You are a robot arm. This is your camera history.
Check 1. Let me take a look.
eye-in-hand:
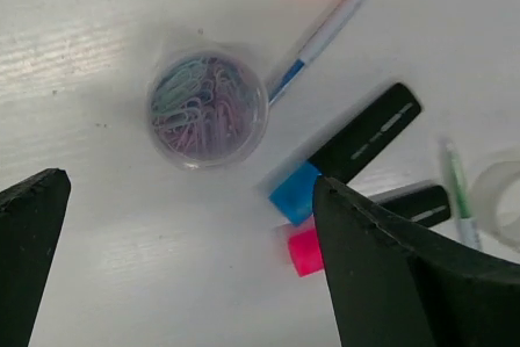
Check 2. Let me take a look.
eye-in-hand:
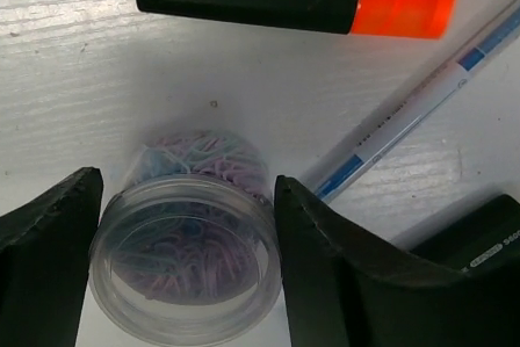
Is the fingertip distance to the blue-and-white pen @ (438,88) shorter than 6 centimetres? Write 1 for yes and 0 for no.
0
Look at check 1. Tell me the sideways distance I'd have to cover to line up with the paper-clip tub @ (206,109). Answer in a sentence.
The side offset from the fingertips to the paper-clip tub @ (206,109) works out to 0.6 centimetres right.
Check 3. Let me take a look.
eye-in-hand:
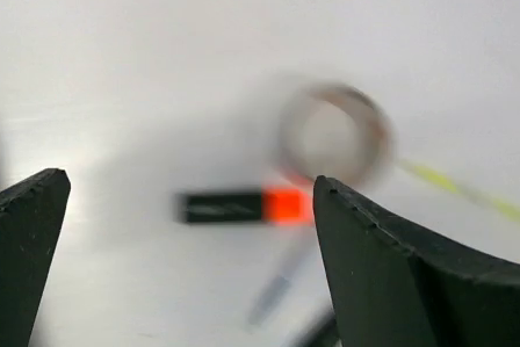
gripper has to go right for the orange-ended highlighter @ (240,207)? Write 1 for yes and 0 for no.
1
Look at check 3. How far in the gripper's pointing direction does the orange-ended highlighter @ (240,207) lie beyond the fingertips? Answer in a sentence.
Projected onto the approach axis, the distance from the fingertips to the orange-ended highlighter @ (240,207) comes to 10.4 centimetres.
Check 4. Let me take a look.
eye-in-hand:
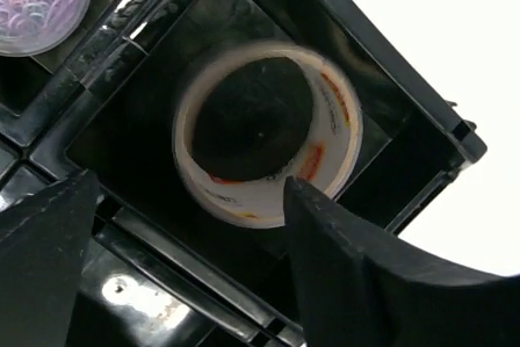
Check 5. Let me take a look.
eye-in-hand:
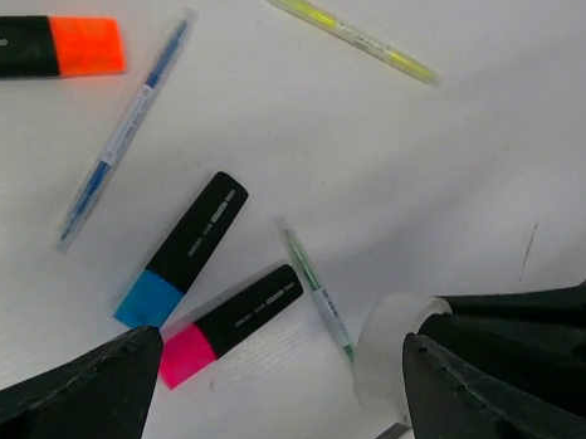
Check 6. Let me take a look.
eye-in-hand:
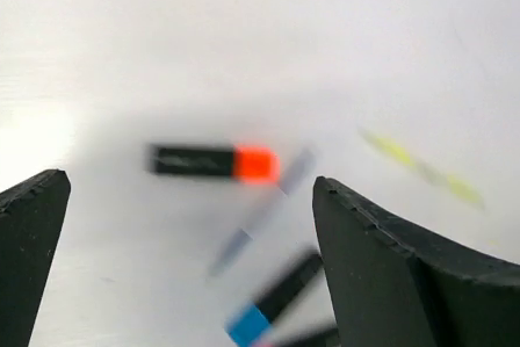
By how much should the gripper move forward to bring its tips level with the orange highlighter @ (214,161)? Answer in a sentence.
The fingertips would draw level with the orange highlighter @ (214,161) after a forward move of 13.7 centimetres.
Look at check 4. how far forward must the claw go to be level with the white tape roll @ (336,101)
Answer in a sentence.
The forward offset of the white tape roll @ (336,101) from the gripper's fingertips along the approach axis is 6.9 centimetres.
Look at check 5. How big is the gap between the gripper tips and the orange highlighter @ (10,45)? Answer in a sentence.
From the end effector fingertips to the orange highlighter @ (10,45) it is 19.7 centimetres.
